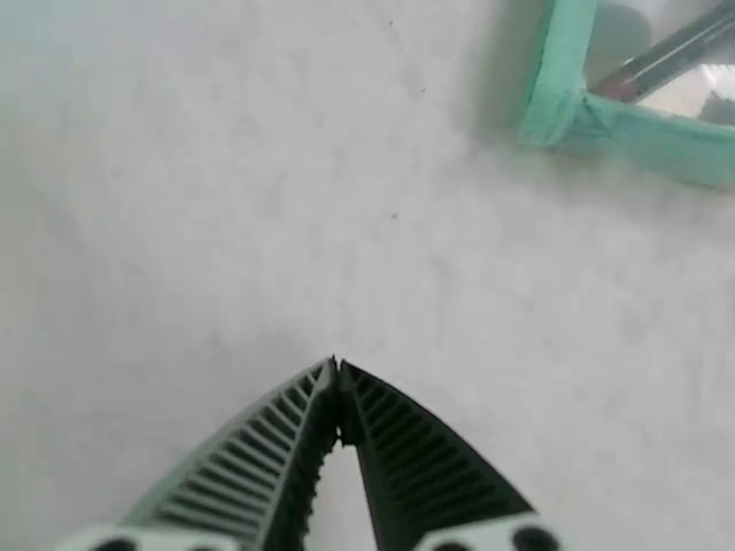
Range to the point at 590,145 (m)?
0.159
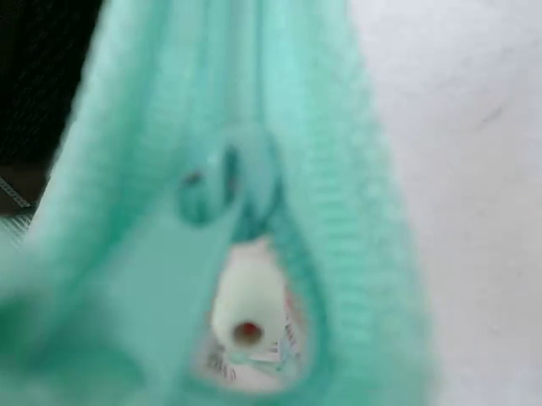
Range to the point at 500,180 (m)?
0.223
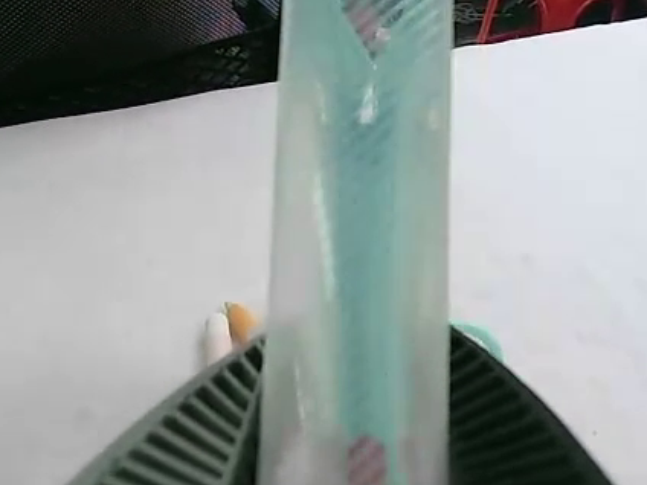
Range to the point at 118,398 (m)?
0.313
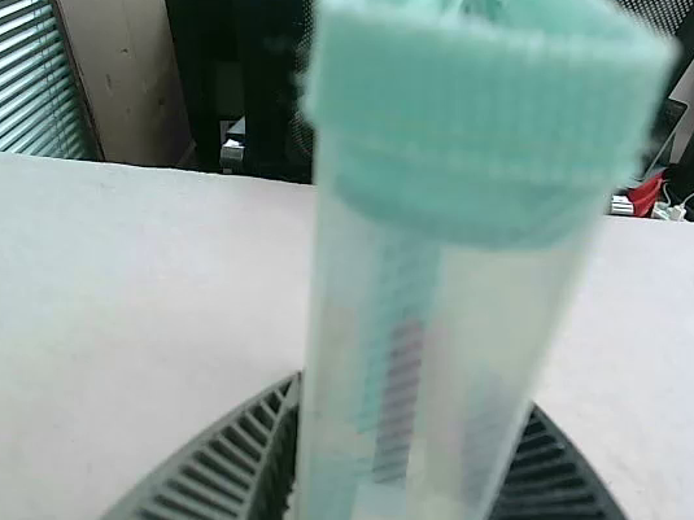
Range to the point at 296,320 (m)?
0.336
